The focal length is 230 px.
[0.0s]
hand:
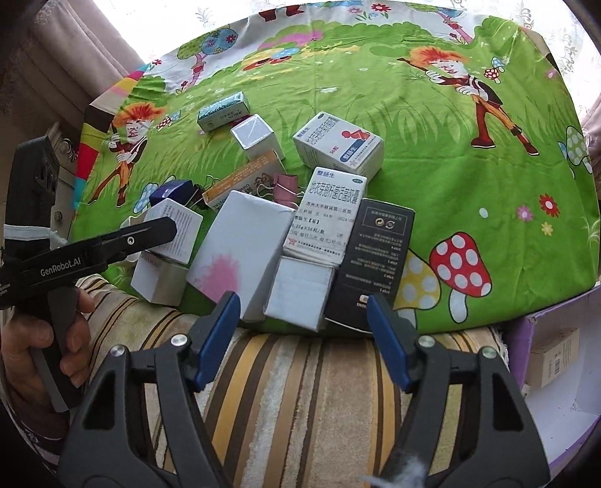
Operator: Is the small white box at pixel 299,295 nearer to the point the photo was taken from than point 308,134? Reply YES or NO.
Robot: YES
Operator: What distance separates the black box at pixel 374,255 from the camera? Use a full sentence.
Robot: From the viewpoint of this photo, the black box at pixel 374,255 is 138 millimetres away.
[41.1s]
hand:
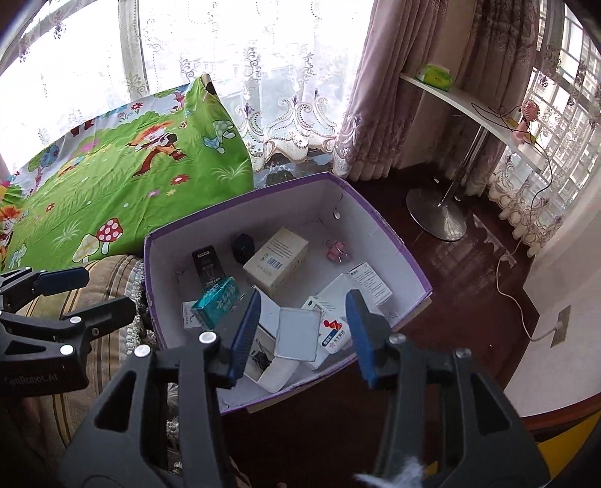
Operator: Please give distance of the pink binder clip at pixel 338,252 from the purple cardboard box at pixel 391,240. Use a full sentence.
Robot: The vector from the pink binder clip at pixel 338,252 to the purple cardboard box at pixel 391,240 has a length of 104 millimetres.
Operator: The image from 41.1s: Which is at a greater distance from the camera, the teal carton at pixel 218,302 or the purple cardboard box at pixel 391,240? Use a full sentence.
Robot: Comparing the teal carton at pixel 218,302 with the purple cardboard box at pixel 391,240, the object at greater depth is the purple cardboard box.
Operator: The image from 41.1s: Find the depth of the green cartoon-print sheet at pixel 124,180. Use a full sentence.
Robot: The green cartoon-print sheet at pixel 124,180 sits 341 millimetres from the camera.
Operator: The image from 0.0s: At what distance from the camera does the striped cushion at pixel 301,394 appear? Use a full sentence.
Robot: The z-distance from the camera to the striped cushion at pixel 301,394 is 106 millimetres.
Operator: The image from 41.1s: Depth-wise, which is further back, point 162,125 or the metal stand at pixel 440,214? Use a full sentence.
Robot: Of the two, point 162,125 and the metal stand at pixel 440,214, the farther is the metal stand at pixel 440,214.
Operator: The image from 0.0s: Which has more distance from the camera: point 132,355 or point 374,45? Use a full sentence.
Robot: Between point 374,45 and point 132,355, the object deeper in the scene is point 374,45.
